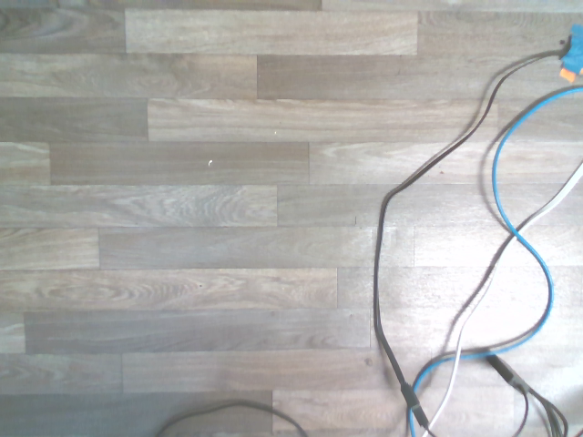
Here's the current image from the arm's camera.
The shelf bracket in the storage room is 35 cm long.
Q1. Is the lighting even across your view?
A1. No, there's bright glare on the lower right.

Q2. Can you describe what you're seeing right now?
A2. I see a grey-brown wood-look plank floor with black, blue and white cables lying across it, mostly on the right, and part of a blue and orange object at the upper right edge.

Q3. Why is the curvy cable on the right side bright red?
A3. It's blue, not red.

Q4. I want to know how far the plank floor @ (201,228) is from the camera. [millimeters] Just the number.
A4. 881

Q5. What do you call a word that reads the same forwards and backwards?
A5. A palindrome

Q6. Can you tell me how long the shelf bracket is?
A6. 35 cm

